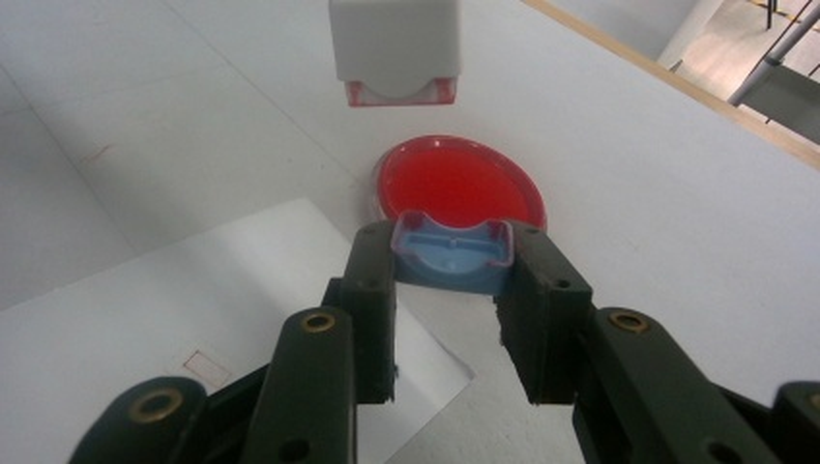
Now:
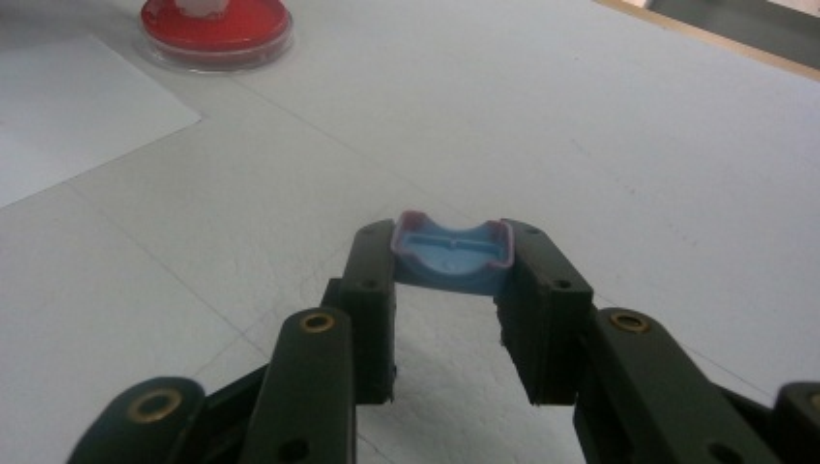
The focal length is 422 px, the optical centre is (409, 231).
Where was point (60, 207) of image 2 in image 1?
out of view
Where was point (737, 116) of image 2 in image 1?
out of view
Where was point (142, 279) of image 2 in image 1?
out of view
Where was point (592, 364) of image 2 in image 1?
on the gripper
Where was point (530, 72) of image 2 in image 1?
[807, 303]
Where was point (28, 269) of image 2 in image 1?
out of view
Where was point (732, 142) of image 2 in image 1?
out of view
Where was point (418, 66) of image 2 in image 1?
[681, 283]
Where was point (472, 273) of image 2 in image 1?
on the gripper
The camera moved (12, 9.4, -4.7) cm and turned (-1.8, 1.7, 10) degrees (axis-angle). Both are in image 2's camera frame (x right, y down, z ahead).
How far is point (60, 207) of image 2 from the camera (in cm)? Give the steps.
Match in image 1: out of view, so can't triangulate
Depth: about 15.2 cm
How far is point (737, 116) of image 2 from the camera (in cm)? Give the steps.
Match in image 1: out of view, so can't triangulate
Depth: about 26.2 cm
